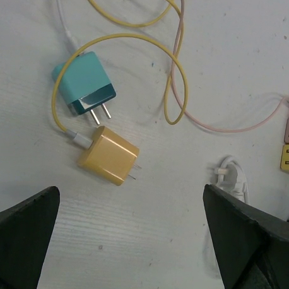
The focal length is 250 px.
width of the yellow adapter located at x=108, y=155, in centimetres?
around 4.3 cm
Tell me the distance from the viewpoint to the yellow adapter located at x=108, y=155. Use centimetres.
around 22.1 cm
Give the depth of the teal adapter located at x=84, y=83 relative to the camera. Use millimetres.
around 211 mm
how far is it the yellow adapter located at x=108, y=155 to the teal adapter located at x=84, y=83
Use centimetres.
around 6.6 cm
